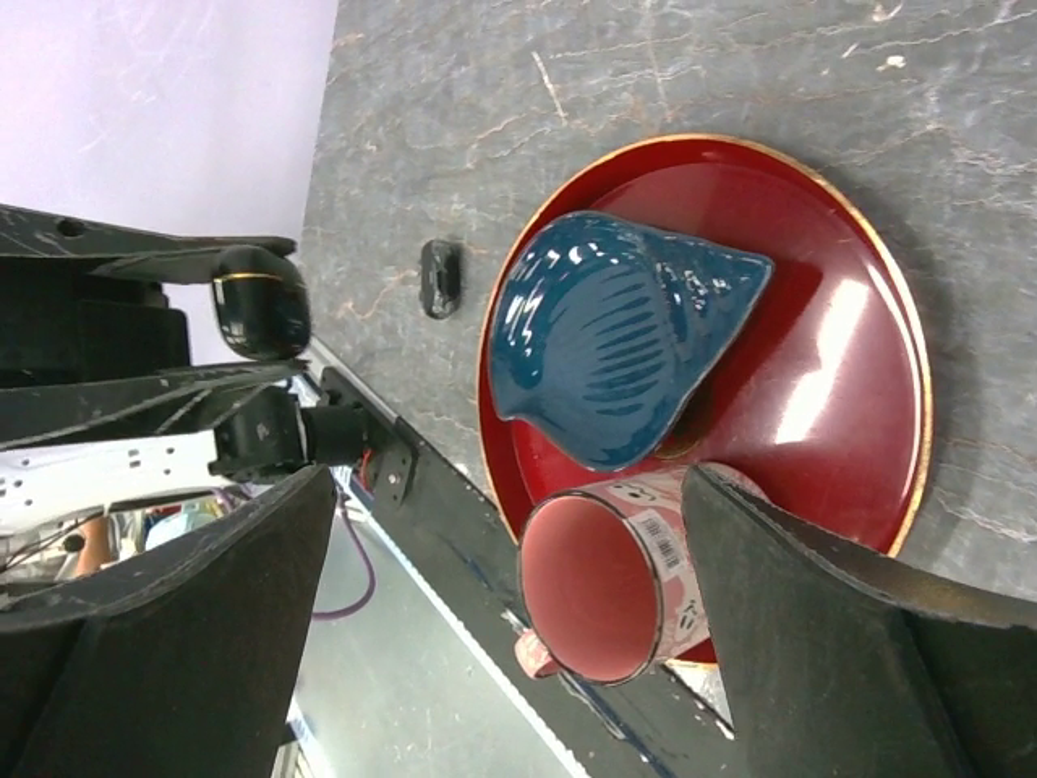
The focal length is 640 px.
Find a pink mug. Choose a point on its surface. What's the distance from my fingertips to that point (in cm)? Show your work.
Where the fingertips would meet: pixel (507, 479), depth ≈ 14.9 cm
Pink mug: pixel (606, 574), depth ≈ 27.0 cm
Ahead = object depth - fingertip depth = 27.0 - 14.9 = 12.1 cm
Right of the fingertips ≈ 4.1 cm
Down from the fingertips ≈ 5.8 cm
Straight-line distance = sqrt(ahead^2 + right^2 + down^2) = sqrt(12.1^2 + 4.1^2 + 5.8^2) = 14.0 cm
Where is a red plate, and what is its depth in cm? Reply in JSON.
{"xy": [815, 404], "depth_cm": 31.8}
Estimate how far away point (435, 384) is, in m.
0.571
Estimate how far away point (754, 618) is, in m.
0.105
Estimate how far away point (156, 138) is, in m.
0.696
